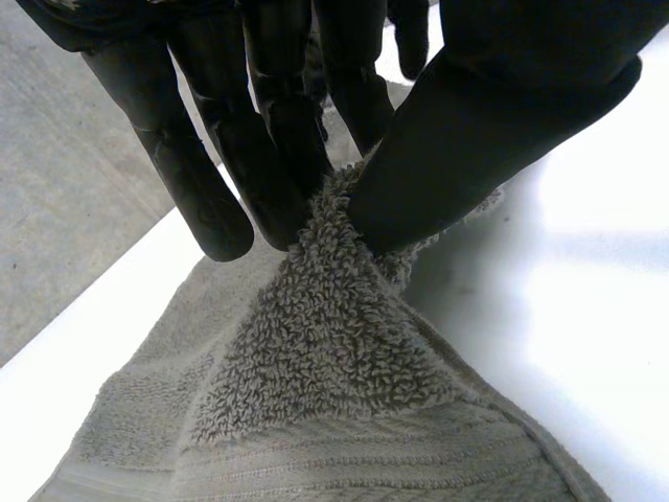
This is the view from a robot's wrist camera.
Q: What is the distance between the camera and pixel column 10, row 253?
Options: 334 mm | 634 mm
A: 634 mm
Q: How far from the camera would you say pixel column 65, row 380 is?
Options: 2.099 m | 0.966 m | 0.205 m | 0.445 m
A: 0.445 m
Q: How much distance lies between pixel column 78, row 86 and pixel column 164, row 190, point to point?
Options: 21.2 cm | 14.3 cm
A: 21.2 cm
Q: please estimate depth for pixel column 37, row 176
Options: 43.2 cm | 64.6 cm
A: 64.6 cm
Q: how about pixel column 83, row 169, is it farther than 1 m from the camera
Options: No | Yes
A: No
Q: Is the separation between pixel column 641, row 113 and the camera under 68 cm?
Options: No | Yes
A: Yes
